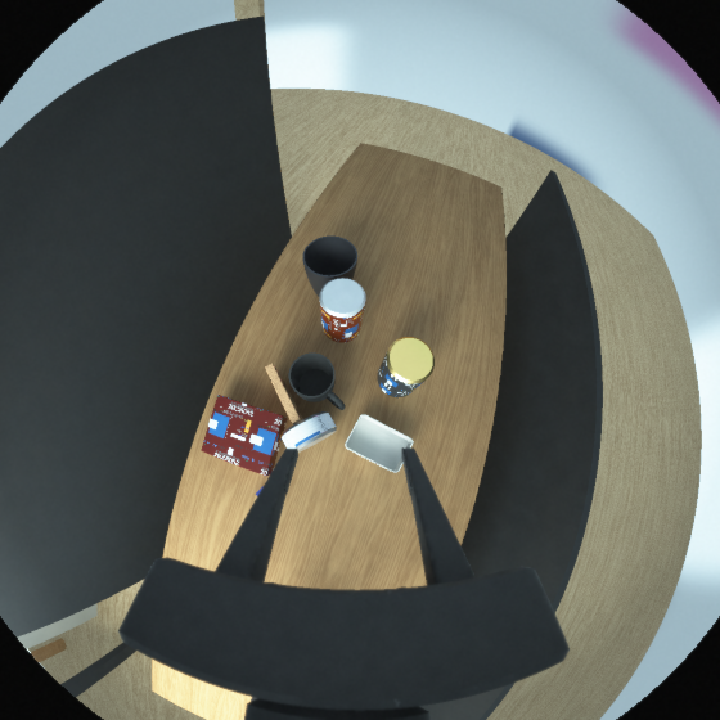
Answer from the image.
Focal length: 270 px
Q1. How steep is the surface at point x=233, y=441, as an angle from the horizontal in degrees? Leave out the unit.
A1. 0

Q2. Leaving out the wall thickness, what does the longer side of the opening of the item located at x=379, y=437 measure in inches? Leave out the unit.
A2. 4

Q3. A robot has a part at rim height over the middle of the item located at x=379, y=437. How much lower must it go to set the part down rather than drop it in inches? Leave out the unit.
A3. 1

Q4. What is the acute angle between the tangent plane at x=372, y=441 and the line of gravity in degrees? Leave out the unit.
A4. 90

